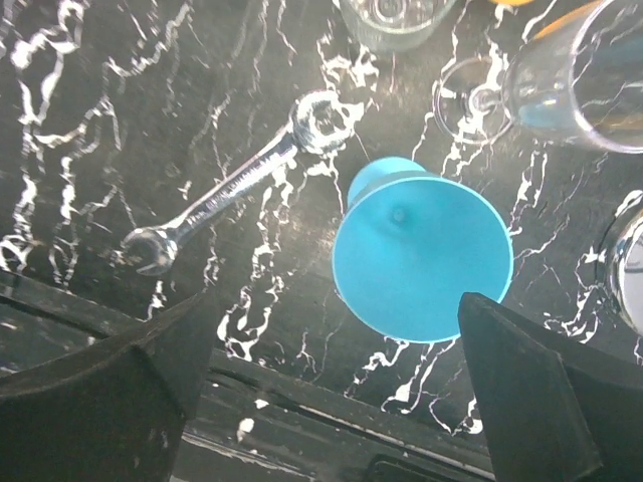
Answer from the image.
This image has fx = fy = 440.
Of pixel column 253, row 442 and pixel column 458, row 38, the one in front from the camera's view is pixel column 458, row 38.
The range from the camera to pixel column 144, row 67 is 34.9 cm.
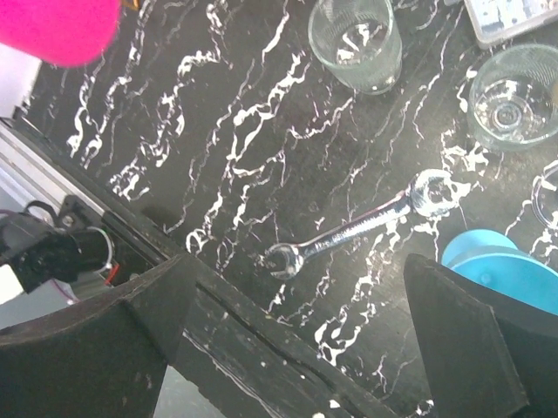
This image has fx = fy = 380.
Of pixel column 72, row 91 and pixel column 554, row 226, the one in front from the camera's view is pixel column 554, row 226.
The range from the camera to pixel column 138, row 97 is 52.6 cm.
